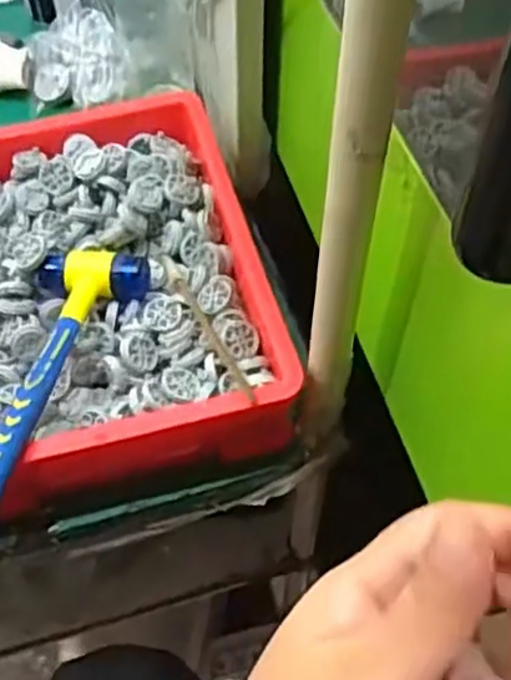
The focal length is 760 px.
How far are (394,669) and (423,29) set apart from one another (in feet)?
2.71

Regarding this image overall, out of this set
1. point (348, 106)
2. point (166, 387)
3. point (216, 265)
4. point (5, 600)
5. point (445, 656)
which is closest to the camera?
point (445, 656)

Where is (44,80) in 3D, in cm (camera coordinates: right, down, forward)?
(-23.3, -28.5, 84.3)

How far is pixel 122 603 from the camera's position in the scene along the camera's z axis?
0.80m

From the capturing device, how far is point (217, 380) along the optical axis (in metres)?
0.57

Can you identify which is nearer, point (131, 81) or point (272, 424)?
point (272, 424)

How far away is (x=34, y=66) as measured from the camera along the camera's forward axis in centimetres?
85.5

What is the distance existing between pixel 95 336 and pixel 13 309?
7.7 centimetres

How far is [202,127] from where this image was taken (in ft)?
2.26

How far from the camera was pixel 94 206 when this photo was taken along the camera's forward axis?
644mm

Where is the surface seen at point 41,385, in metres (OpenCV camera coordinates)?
(-0.146, 0.031, 0.511)

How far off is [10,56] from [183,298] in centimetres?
43.6

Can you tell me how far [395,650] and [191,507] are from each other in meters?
0.39

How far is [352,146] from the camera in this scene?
0.37 metres

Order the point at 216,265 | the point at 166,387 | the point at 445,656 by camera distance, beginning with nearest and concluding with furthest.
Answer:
the point at 445,656 → the point at 166,387 → the point at 216,265

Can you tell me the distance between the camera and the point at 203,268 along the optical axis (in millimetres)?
626

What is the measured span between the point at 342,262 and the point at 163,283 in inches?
8.78

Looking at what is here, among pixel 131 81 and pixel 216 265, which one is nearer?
pixel 216 265

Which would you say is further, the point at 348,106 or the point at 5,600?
the point at 5,600

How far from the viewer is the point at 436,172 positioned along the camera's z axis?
65.4 cm

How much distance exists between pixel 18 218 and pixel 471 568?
56.8cm

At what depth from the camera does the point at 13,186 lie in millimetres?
675

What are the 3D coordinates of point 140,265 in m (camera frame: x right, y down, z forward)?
(-0.093, -0.059, 0.610)
